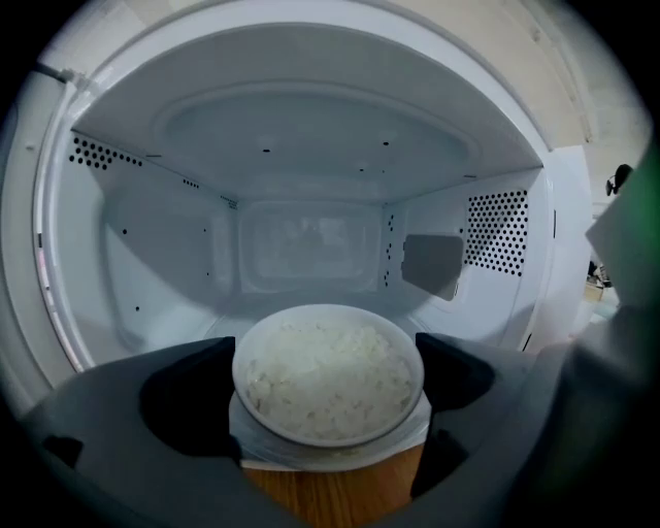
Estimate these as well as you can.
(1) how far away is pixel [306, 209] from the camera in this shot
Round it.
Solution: About 27 centimetres
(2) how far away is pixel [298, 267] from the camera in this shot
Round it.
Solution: About 28 centimetres
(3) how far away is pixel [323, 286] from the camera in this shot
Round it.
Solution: About 29 centimetres
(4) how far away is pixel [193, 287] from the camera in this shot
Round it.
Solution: About 17 centimetres
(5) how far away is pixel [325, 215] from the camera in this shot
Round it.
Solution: About 27 centimetres
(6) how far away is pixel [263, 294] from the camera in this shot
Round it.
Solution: About 27 centimetres
